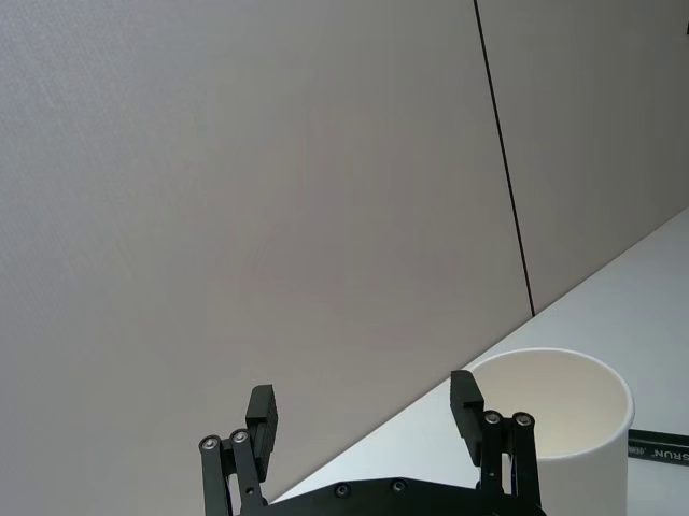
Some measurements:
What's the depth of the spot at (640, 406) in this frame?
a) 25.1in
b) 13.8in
b)
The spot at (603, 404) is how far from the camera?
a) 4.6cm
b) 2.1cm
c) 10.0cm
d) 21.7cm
d)
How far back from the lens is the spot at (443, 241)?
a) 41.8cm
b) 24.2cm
a)
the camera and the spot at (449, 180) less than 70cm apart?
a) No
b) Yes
b)
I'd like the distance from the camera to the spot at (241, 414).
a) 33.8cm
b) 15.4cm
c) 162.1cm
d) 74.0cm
a)
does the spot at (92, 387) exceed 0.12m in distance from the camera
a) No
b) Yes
b)
